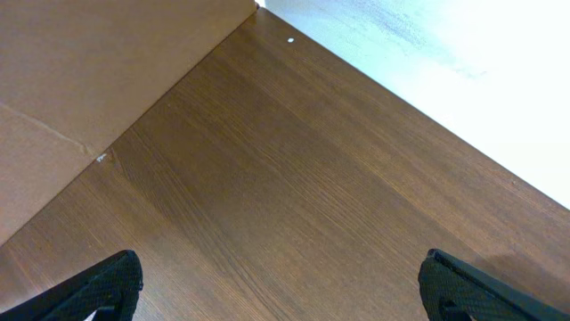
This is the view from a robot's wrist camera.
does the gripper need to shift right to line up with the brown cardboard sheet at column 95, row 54 nope
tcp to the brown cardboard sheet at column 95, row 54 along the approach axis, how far 345 mm
